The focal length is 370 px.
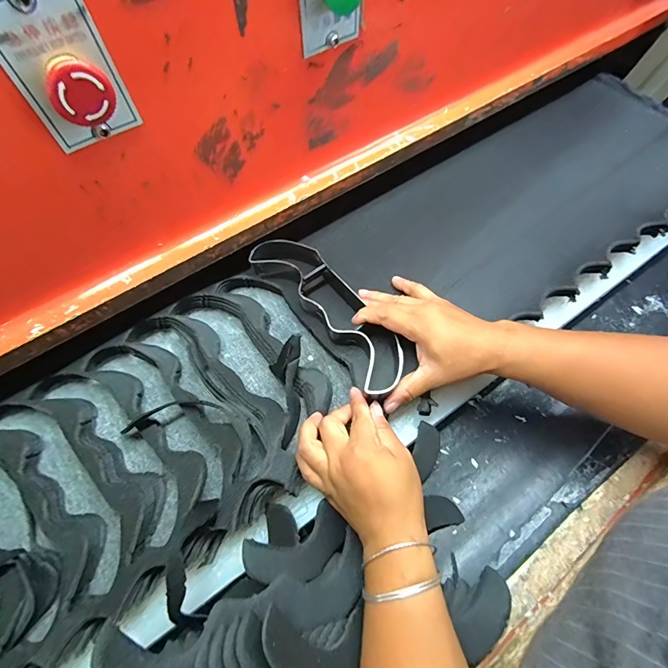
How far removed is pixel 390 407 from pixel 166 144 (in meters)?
0.31

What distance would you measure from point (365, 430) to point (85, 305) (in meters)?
0.29

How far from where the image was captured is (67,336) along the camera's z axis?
1.202 feet

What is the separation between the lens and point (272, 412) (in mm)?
384

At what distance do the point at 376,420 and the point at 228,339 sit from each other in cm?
20.3

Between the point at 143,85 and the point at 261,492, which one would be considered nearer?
the point at 143,85

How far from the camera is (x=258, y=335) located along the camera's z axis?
0.43 metres

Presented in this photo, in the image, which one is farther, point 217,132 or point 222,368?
point 222,368

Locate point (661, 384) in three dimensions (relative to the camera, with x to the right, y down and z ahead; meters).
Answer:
(0.272, 0.042, 0.311)

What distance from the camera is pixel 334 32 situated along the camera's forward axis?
328 mm

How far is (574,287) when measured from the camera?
42.9cm

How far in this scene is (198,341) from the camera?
0.42 metres

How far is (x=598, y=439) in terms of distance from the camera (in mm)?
402

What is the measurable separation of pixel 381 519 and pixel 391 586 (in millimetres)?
46

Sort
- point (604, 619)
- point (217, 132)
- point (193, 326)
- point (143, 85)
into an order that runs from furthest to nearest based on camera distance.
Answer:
point (193, 326)
point (217, 132)
point (143, 85)
point (604, 619)

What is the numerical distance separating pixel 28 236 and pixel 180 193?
0.420 ft

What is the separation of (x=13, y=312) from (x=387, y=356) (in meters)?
0.36

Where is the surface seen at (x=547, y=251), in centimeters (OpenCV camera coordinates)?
(27.1, -10.4, 47.6)

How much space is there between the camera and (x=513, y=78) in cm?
51.6

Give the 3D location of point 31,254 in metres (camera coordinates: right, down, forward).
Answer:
(-0.260, -0.068, 0.322)

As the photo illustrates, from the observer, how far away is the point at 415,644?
0.863 ft

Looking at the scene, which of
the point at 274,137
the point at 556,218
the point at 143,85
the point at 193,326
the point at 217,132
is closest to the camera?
the point at 143,85

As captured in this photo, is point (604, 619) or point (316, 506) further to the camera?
point (316, 506)
